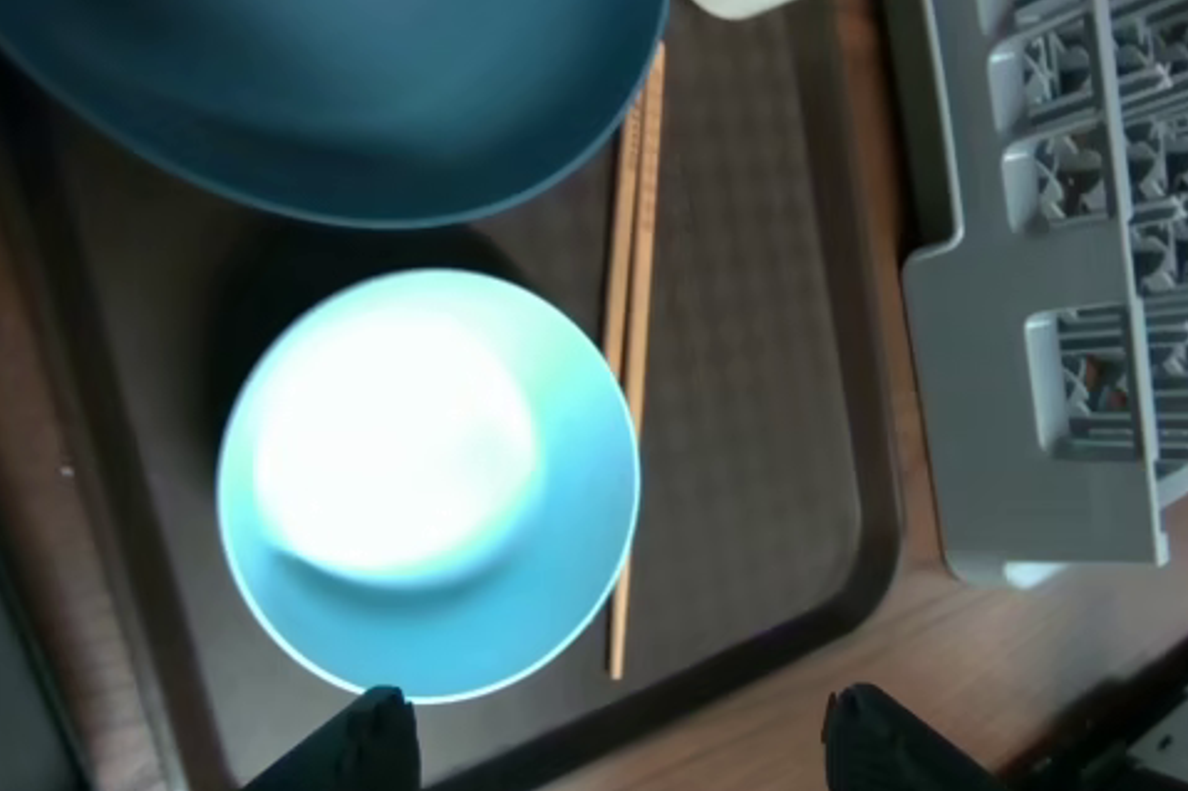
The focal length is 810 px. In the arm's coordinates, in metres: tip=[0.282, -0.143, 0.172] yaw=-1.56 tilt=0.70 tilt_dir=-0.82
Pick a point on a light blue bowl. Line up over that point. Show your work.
Light blue bowl: at (430, 452)
Where the gripper would land: (313, 548)
Gap right in the picture ~ 0.036 m
Gap up in the picture ~ 0.029 m
Picture right, in the arm's axes = (cos(yaw), sin(yaw)) = (cos(-1.56), sin(-1.56)) = (0.011, -1.000)
Picture up, in the arm's axes = (-sin(yaw), cos(yaw)) = (1.000, 0.011)
Move = gap right * picture right + gap up * picture up = 0.036 * (0.011, -1.000) + 0.029 * (1.000, 0.011) = (0.029, -0.036) m
Target = tip + move = (0.282, -0.143) + (0.029, -0.036) = (0.311, -0.179) m
Length of the move = sqrt(0.029**2 + (-0.036)**2) = 0.046 m
Already lined up (within 0.02 m)? 0.046 >= 0.02, so no
